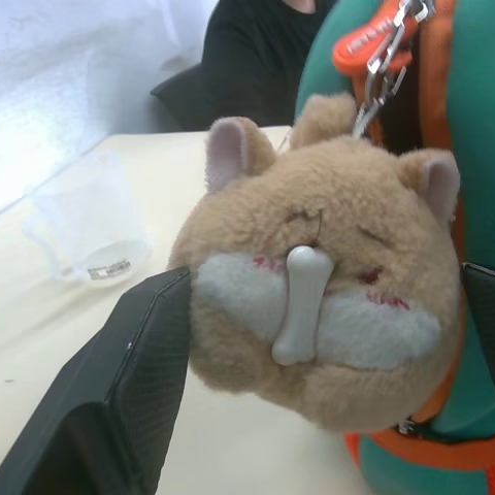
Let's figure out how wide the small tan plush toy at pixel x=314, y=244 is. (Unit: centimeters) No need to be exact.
approximately 7 cm

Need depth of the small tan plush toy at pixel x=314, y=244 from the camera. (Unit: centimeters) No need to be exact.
approximately 9 cm

